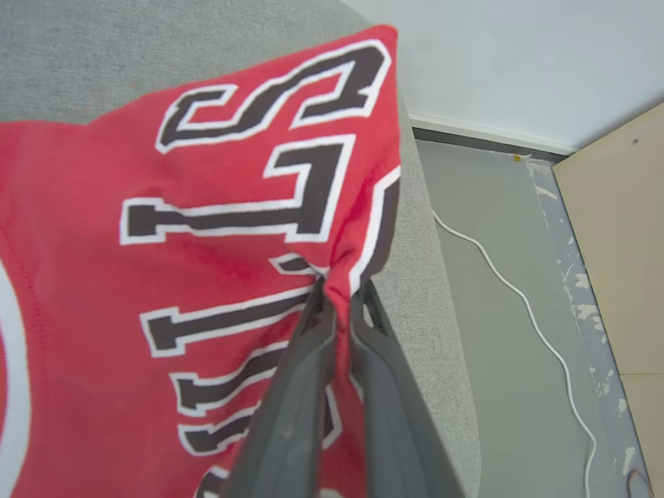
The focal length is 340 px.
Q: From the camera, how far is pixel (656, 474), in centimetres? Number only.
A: 56.9
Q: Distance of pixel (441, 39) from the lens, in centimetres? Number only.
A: 50.6
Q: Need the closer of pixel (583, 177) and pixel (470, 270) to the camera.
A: pixel (470, 270)
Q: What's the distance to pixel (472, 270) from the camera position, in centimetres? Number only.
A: 63.2
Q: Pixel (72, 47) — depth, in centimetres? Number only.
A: 20.8
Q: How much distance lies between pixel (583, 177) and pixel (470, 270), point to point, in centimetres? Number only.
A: 41.0
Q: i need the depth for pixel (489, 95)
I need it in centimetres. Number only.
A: 60.1
